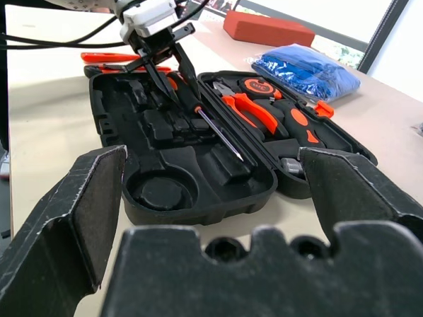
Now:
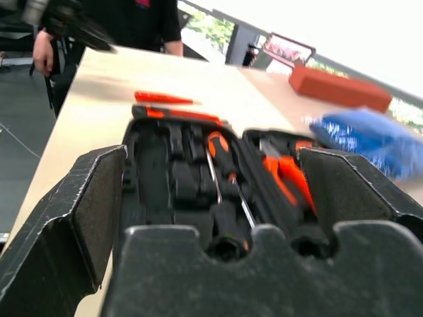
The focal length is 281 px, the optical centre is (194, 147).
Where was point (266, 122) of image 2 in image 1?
[214, 67]
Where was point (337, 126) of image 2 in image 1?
[275, 62]
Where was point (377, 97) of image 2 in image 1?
[303, 33]
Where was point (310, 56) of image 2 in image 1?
[237, 2]
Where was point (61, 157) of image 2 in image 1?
[29, 124]
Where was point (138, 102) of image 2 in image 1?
[88, 63]
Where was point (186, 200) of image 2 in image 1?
[165, 140]
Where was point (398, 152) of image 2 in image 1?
[326, 77]
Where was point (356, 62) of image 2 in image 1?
[280, 3]
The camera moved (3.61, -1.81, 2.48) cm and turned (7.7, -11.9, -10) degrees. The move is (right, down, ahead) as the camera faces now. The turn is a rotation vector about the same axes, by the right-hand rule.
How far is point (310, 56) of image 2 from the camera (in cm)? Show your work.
Match in image 1: (237, 2)
Lens distortion: small
Without the rotation = (237, 2) rotated by (-7.7, 11.9, 10) degrees = (317, 54)
Shift in x = 317 − 310 = 7 px, too small to triangulate
Depth by eye ≈ 93.7 cm
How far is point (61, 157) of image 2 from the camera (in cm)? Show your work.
Match in image 1: (29, 124)
Lens distortion: small
Without the rotation = (29, 124) rotated by (-7.7, 11.9, 10) degrees = (103, 141)
Shift in x = 103 − 61 = 42 px
Pixels from centre = 103 − 194 = -91 px
Depth = (focal length × move right − pixels from centre × move ahead) ÷ shift = (281 × 3.61 − (-91) × 2.48) ÷ 42 = (1014.41 − (-225.68)) ÷ 42 = 1240.09 ÷ 42 = 29.5 cm
